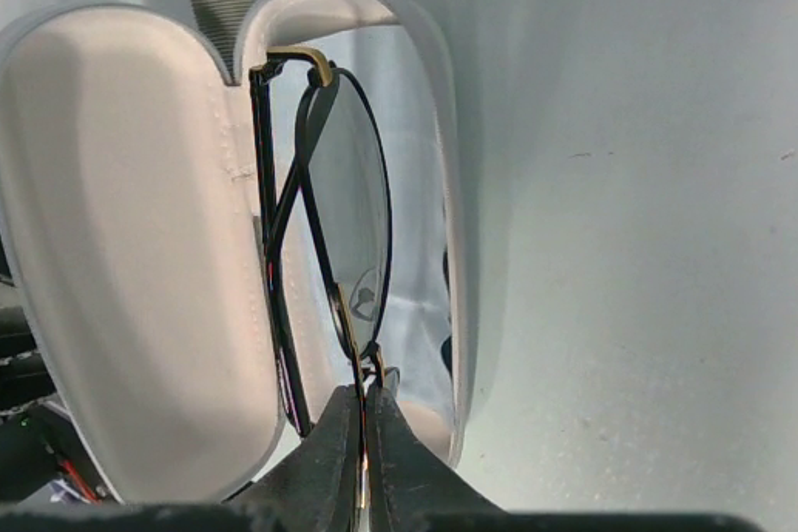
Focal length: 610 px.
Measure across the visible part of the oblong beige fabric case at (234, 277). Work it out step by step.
True size: about 14.0 cm
Opposite edges: (208, 40), (256, 469)
Size in the image = sqrt((256 - 208)^2 + (469 - 40)^2) = 432 px
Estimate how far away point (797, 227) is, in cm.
16.4
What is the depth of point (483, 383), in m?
0.25
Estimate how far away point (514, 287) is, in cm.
22.1
